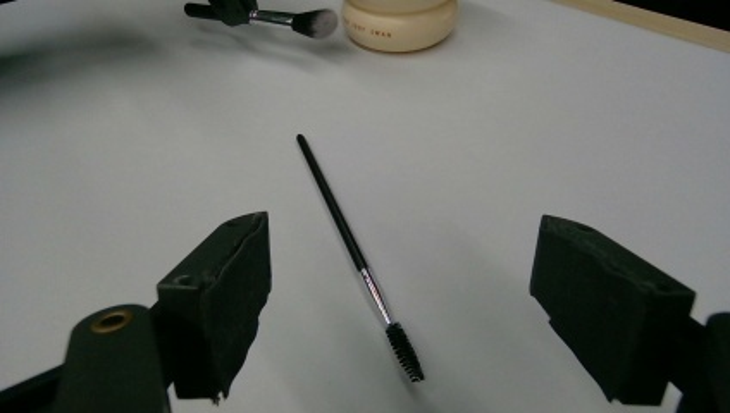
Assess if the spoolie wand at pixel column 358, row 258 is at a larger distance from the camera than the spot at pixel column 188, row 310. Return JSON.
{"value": true}
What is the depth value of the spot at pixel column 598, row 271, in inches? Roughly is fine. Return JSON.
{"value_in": 3}
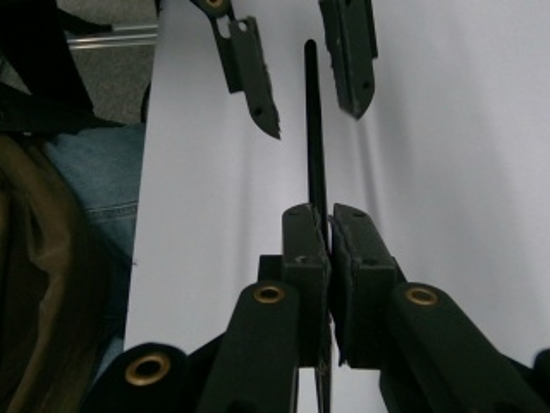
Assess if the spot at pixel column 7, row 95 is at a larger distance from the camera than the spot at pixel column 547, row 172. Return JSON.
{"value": true}
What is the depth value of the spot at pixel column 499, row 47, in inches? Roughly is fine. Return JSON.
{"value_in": 10}
